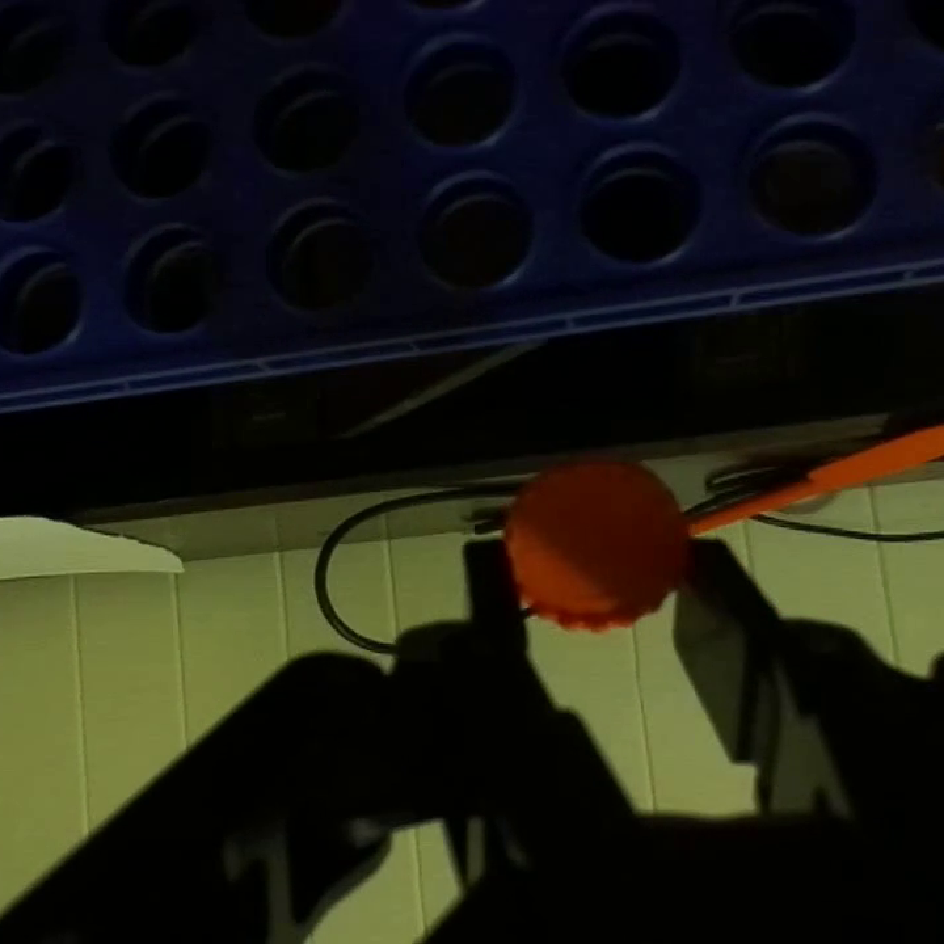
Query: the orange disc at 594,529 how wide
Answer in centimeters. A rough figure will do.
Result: Roughly 3 centimeters.
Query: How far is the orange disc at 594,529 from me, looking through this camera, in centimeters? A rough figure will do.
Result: Maybe 16 centimeters.
